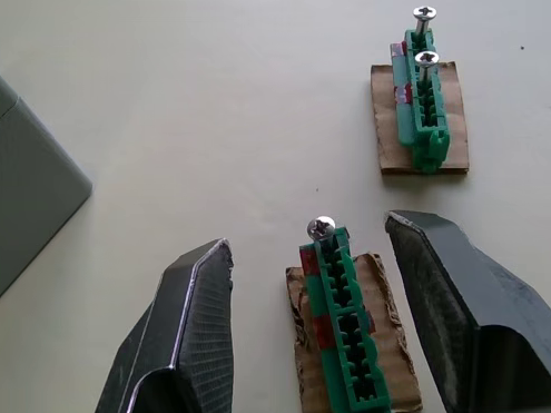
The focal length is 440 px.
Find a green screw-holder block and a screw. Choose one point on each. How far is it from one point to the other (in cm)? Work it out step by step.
Green screw-holder block: at (358, 392), depth ≈ 10.0 cm
Screw: at (321, 228), depth ≈ 11.6 cm
Gap across the image ≈ 3.8 cm
Depth gap = 11.6 - 10.0 = 1.6 cm
Distance = sqrt(gap across the image^2 + depth gap^2) = sqrt(3.8^2 + 1.6^2) = 4.1 cm
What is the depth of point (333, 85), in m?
0.161
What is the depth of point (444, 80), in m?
0.149
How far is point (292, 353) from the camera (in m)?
0.119
